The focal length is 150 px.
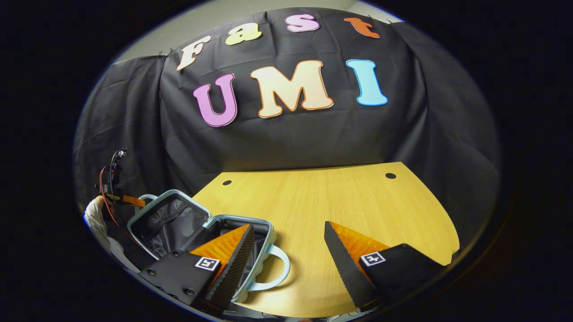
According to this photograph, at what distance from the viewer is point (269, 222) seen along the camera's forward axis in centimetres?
35.9

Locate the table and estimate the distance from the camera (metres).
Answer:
(335, 197), 0.536 metres

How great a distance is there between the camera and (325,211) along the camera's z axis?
0.474m

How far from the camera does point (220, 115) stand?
0.679m

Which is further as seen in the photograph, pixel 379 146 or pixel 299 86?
pixel 379 146

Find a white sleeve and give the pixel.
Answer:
[96,214]

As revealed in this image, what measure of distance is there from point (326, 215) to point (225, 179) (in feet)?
2.049

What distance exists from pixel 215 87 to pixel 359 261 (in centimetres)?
90.8

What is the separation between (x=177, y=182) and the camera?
2.807ft

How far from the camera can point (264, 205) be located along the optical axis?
552 mm

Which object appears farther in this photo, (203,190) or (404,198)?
(203,190)

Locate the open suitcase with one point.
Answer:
[203,220]

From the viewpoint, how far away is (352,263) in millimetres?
69

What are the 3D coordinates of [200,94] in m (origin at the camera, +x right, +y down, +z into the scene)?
(-0.501, -0.462, 0.629)

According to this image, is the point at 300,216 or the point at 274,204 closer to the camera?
the point at 300,216

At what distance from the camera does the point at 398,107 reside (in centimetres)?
56.6

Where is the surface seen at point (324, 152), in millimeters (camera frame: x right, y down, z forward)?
(204, -71, 743)

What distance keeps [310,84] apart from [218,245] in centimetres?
74.7

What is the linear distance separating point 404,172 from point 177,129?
141.1 cm

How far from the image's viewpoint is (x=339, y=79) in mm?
568
